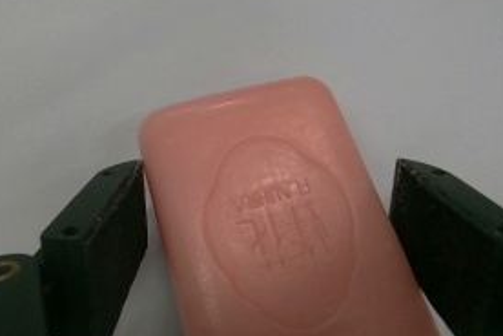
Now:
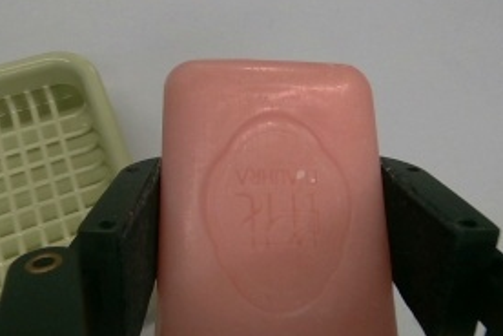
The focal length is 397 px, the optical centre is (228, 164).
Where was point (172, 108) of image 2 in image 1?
moved
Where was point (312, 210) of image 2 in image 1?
moved
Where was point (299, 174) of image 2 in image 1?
moved
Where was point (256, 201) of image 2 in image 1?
moved
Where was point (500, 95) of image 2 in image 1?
[343, 60]
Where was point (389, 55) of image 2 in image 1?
[148, 22]
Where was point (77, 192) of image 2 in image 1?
out of view
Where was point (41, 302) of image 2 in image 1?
on the gripper
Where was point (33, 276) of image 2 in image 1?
on the gripper
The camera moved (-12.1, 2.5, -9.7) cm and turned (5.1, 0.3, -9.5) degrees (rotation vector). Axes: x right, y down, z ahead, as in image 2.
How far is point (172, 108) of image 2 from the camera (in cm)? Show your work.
In image 1: it moved, so can't triangulate
Depth by eye ≈ 9.0 cm
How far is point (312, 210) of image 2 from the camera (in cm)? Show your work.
In image 1: it moved, so can't triangulate
Depth by eye ≈ 8.4 cm
